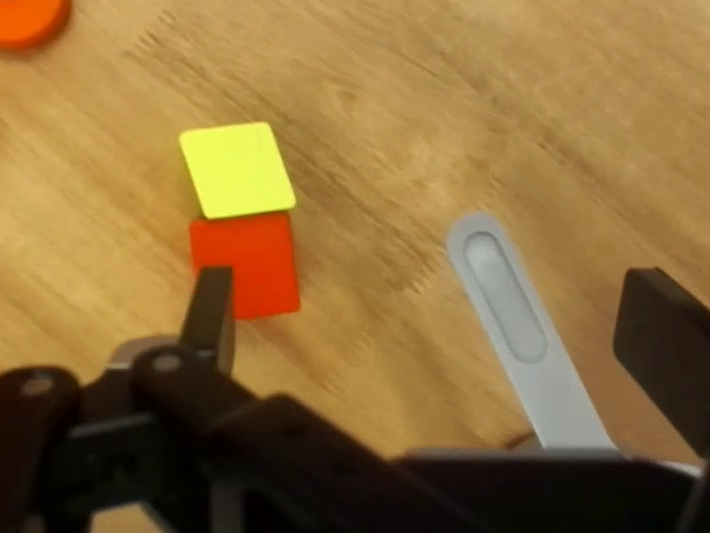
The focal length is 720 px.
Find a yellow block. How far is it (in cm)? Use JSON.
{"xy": [232, 155], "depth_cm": 22.4}
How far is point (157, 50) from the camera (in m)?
0.255
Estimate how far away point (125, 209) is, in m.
0.253
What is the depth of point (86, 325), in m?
0.252
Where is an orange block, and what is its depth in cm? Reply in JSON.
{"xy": [245, 244], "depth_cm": 22.9}
